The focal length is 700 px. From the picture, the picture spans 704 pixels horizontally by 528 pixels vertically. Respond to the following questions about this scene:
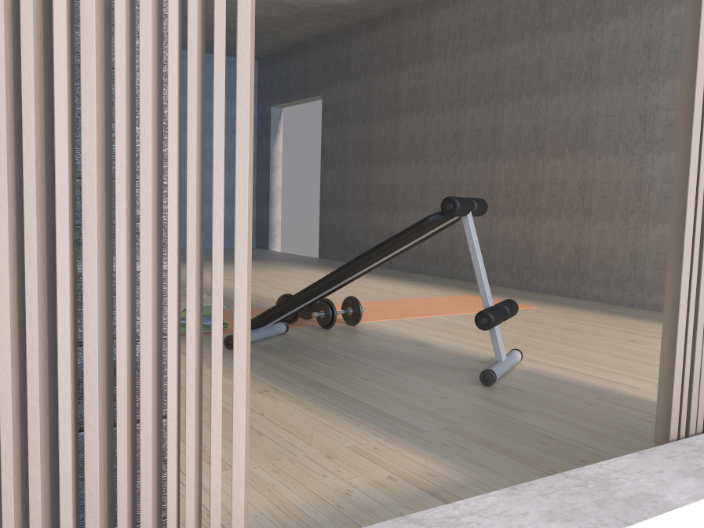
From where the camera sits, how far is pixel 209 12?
7.72 metres

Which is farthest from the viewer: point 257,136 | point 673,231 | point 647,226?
point 257,136

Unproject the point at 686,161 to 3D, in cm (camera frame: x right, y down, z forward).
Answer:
(65, -20, 137)

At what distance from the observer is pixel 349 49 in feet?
26.9

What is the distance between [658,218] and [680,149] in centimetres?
386

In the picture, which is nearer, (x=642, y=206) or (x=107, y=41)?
(x=107, y=41)

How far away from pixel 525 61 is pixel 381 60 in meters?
2.14

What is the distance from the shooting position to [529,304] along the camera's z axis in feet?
17.0

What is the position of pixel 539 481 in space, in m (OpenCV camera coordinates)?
(0.31, 0.36, 1.14)

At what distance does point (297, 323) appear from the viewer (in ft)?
13.3

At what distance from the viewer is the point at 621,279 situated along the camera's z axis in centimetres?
521

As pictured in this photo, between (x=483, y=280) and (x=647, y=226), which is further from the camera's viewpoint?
(x=647, y=226)

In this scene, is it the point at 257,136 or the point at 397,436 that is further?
the point at 257,136

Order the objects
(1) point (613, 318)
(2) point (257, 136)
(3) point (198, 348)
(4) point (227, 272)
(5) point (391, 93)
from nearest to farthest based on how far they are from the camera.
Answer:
(3) point (198, 348)
(1) point (613, 318)
(4) point (227, 272)
(5) point (391, 93)
(2) point (257, 136)

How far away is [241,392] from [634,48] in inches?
199

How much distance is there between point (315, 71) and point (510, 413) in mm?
7208

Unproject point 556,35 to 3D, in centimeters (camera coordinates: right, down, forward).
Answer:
(165, -185, 567)

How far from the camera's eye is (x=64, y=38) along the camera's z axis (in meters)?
0.72

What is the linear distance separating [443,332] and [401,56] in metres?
4.32

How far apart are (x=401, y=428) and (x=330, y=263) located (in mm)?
6047

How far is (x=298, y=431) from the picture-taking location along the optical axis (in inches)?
84.6

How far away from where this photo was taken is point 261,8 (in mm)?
7486

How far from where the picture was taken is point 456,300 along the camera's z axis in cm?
523
